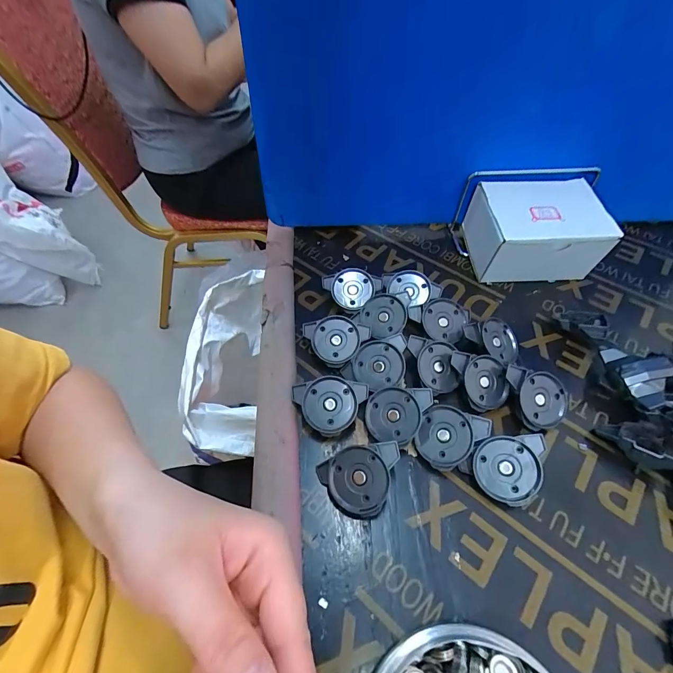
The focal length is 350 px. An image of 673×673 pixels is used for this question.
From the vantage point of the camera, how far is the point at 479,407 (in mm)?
277

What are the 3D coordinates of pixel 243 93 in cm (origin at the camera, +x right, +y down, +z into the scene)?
(-24.7, -64.4, 91.4)

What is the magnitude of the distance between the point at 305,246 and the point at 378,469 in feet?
0.902

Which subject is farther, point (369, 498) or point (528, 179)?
point (528, 179)

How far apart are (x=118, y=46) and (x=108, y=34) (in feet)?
0.081

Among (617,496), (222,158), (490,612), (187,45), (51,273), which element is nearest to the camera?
(490,612)

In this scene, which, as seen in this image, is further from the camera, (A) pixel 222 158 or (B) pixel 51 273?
(B) pixel 51 273

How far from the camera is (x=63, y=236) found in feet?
4.243

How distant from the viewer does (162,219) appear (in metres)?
1.048

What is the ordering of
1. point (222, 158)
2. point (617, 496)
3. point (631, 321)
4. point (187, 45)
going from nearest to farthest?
point (617, 496), point (631, 321), point (187, 45), point (222, 158)

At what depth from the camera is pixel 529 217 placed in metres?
0.346

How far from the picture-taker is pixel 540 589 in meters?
0.215

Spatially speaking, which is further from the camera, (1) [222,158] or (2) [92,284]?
(2) [92,284]

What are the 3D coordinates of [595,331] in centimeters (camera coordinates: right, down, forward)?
(23.4, -0.5, 31.2)

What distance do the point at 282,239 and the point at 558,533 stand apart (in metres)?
0.367

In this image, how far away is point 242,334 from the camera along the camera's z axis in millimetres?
563

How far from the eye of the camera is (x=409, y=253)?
0.404 meters

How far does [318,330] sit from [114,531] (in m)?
0.198

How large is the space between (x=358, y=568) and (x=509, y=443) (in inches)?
5.21

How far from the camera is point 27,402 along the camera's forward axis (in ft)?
0.857

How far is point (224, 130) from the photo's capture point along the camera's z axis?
2.717ft

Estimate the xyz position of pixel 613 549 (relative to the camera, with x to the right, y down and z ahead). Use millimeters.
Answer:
(183, 141, 228)

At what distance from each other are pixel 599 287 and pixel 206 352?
1.611 feet
